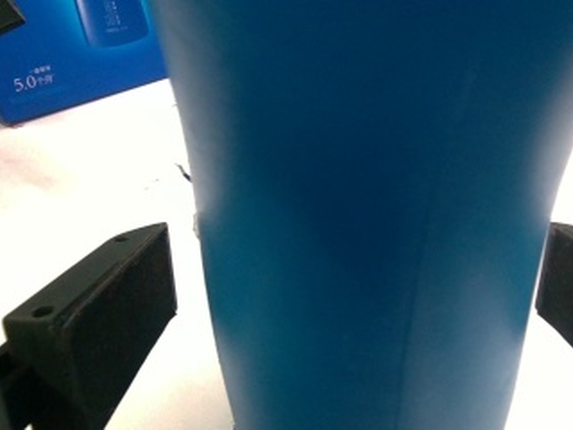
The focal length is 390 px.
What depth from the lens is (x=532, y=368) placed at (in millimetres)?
138

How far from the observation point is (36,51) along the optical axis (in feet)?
1.192

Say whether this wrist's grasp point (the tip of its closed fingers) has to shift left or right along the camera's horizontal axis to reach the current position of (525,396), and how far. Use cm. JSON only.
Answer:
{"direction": "right", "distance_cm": 6.6}

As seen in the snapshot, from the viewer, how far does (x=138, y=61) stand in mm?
430

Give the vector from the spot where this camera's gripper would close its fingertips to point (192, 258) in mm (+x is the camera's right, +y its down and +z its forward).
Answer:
(-66, 16, 93)

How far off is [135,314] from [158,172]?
0.218 m

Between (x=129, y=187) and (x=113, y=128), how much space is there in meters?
0.114

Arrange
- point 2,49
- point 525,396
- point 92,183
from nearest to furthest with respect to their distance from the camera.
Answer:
point 525,396 → point 92,183 → point 2,49

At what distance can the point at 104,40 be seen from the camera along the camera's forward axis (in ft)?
1.305

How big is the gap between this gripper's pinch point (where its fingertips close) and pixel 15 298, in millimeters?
168

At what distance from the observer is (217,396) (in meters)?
0.142

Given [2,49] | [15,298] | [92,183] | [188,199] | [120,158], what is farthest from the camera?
[2,49]

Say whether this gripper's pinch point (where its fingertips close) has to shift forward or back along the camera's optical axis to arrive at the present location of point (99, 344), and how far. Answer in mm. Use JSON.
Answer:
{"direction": "back", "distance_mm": 46}

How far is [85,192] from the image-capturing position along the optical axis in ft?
0.875

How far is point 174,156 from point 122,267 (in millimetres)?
238

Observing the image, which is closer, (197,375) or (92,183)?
(197,375)

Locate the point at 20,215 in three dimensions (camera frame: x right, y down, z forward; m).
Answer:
(-0.160, 0.001, 0.248)

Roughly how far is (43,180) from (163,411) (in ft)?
0.698

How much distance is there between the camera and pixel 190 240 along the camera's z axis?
216 mm

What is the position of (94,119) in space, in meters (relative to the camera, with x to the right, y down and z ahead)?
(-0.177, -0.089, 0.375)

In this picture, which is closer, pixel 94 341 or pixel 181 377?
pixel 94 341

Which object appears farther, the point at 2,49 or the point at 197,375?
the point at 2,49

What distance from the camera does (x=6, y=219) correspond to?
0.247m

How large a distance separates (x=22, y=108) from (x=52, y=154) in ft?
0.311

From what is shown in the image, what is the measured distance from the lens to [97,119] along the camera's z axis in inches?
14.73

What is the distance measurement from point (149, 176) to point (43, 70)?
190 mm

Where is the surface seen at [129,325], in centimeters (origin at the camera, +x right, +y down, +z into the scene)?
(-2.9, 2.0, 7.5)
